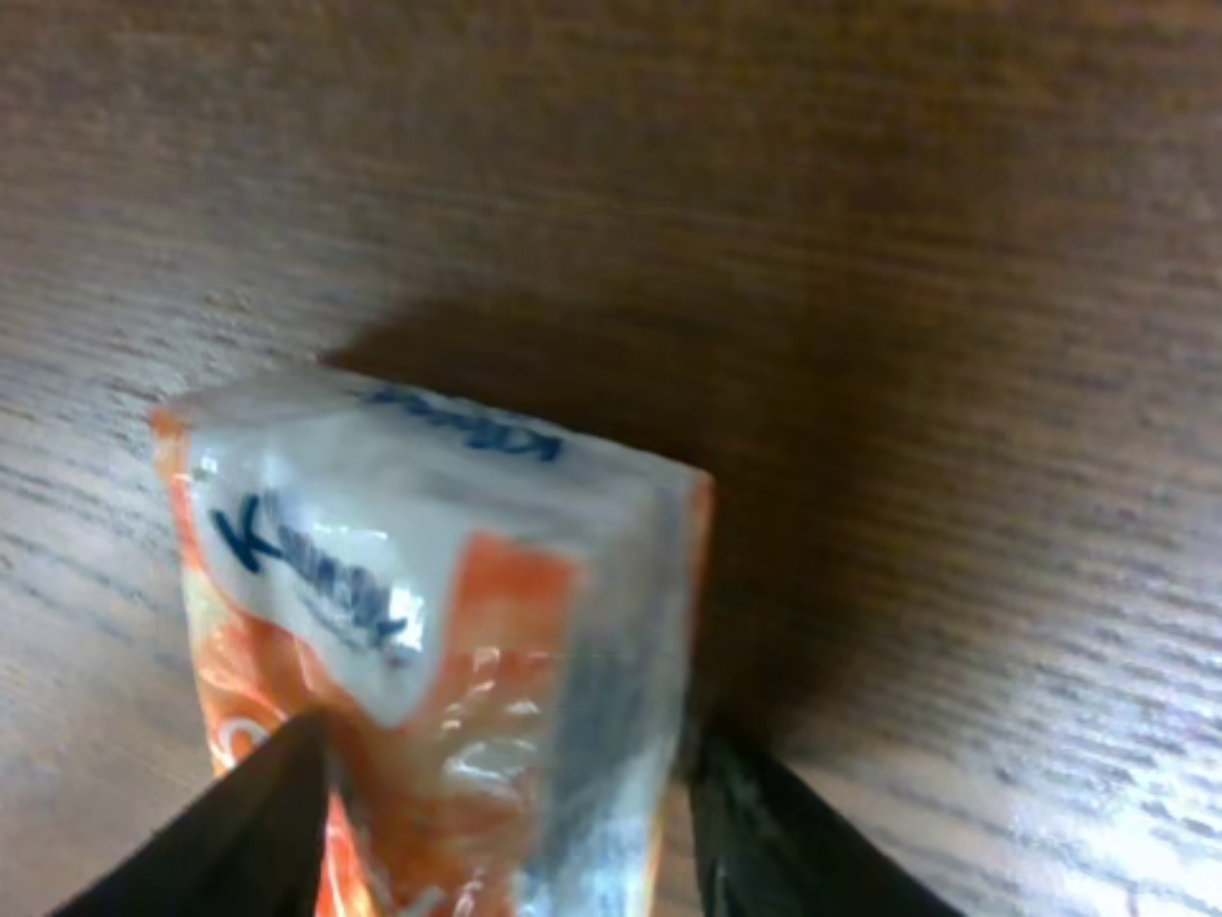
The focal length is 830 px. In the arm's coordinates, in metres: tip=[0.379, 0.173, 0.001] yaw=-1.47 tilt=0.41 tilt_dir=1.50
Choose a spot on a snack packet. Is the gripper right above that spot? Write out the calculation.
Snack packet: pixel (446, 551)
Spot straight below the gripper: (507, 759)
Error right in the image ≈ 0.001 m
Error up in the image ≈ 0.034 m
Image right, in the arm's axes = (cos(yaw), sin(yaw)) = (cos(-1.47), sin(-1.47)) = (0.101, -0.995)
Image up, in the arm's axes = (-sin(yaw), cos(yaw)) = (0.995, 0.101)
Move = error right · image right + error up · image up = 0.001 · (0.101, -0.995) + 0.034 · (0.995, 0.101) = (0.034, 0.002) m
Goal = tip + move = (0.379, 0.173) + (0.034, 0.002) = (0.413, 0.175) m
Distance to move = √(0.034² + 0.002²) = 0.034 m
Lined up (within 0.02 m)? 0.034 ≥ 0.02, so no
